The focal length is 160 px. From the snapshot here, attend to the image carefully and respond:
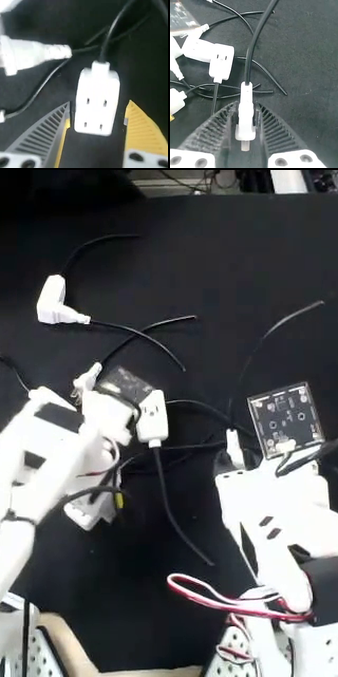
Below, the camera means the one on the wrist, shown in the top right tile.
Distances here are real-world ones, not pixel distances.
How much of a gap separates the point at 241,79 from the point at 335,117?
0.489 feet

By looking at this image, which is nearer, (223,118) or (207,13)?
(223,118)

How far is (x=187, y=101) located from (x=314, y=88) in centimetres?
19.3

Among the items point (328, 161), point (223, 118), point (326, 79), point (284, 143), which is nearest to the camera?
point (284, 143)

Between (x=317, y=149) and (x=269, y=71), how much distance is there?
12.9cm

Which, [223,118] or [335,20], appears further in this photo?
[335,20]

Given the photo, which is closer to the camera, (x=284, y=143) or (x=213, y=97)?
(x=284, y=143)

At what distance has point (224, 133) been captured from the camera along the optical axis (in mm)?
94

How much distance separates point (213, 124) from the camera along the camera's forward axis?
10.0 cm

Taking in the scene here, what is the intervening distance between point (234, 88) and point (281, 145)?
0.167m

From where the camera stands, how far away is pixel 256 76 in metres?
0.250

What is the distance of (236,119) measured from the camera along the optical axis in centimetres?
12.1

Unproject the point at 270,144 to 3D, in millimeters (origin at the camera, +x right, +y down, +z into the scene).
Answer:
(9, 32, 85)

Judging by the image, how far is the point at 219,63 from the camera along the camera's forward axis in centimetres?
22.9

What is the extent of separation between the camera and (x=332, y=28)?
28.0 centimetres

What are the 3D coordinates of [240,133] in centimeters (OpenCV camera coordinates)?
(-1.0, 3.7, 12.0)

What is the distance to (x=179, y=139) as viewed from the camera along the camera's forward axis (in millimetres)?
220

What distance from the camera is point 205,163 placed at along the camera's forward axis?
0.073 meters

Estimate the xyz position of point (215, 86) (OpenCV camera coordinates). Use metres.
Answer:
(-0.053, 0.004, 0.221)

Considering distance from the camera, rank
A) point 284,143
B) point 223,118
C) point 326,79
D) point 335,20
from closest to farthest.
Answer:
point 284,143, point 223,118, point 326,79, point 335,20

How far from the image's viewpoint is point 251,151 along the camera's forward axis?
0.705 feet

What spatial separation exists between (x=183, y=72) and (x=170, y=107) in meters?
0.068

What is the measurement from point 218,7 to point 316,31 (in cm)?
18.4
